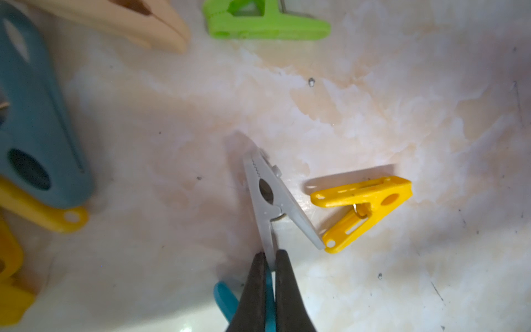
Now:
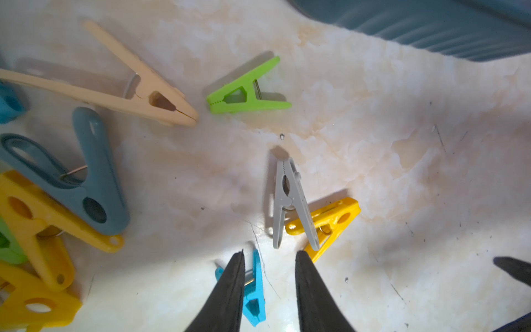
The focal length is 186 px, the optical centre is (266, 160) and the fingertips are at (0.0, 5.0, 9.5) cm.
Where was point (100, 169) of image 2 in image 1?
[32, 106]
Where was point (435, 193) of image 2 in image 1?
[499, 174]
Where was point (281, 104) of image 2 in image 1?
[315, 24]
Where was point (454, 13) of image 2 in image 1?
out of view
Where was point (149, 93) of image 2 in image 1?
out of view
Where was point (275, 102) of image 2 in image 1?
[307, 20]
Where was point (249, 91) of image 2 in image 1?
[268, 1]
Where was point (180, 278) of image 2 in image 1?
[170, 267]
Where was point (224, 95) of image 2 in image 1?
[230, 1]
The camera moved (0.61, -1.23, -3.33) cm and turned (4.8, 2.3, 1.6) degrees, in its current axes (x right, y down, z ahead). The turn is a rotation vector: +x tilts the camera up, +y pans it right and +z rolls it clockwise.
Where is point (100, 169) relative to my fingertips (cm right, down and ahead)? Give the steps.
In image 1: (32, 106)
Lens distortion: small
Without the rotation = (32, 106) rotated by (-4.8, -2.3, -1.6) degrees = (15, 127)
Disparity in x = 15 - 100 = -85 px
Pixels from centre = 15 - 266 = -251 px
Depth = (focal length · move right - pixels from centre · move ahead) / disparity = (186 · 0.61 - (-251) · (-3.33)) / (-85) = (113.46 - 835.83) / (-85) = -722.37 / (-85) = 8.5 cm
Right of the camera = (x - centre x) · depth / focal length = (100 - 266) · 8.5 / 186 = -7.6 cm
Down from the camera = (y - centre y) · depth / focal length = (169 - 160) · 8.5 / 186 = 0.4 cm
Offset = (right, down, depth) - fingertips = (-7.6, 0.4, 8.5) - (0.0, 5.0, 9.5) = (-7.6, -4.6, -1.0) cm
Between the fingers? no
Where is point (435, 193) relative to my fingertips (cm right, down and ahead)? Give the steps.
In image 1: (499, 174)
Lens distortion: small
Without the rotation = (499, 174) rotated by (-4.8, -2.3, -1.6) degrees = (483, 183)
Disparity in x = 483 - 435 = 48 px
Pixels from centre = 483 - 266 = 217 px
Depth = (focal length · move right - pixels from centre · move ahead) / disparity = (186 · 0.61 - 217 · (-3.33)) / 48 = (113.46 - (-722.61)) / 48 = 836.07 / 48 = 17.4 cm
Right of the camera ≈ 15.9 cm
Down from the camera ≈ 2.9 cm
Offset = (right, down, depth) - fingertips = (15.9, 2.9, 17.4) - (0.0, 5.0, 9.5) = (15.9, -2.1, 7.9) cm
Between the fingers? no
